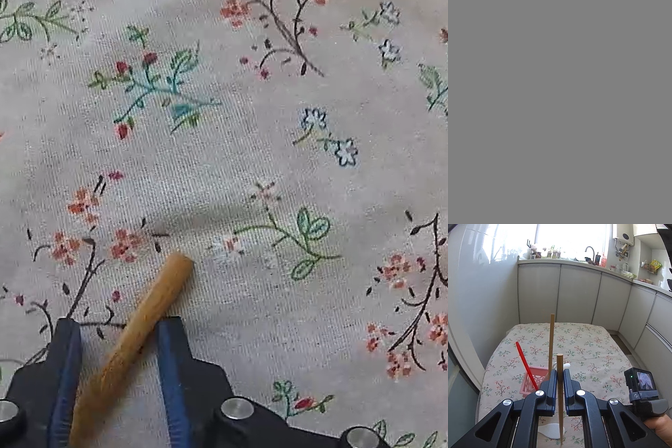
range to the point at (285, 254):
13.0 cm
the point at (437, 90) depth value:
14.0 cm
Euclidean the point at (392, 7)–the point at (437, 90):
3.7 cm
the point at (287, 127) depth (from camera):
13.5 cm
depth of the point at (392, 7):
14.3 cm
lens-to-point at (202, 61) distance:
13.6 cm
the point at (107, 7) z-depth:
13.6 cm
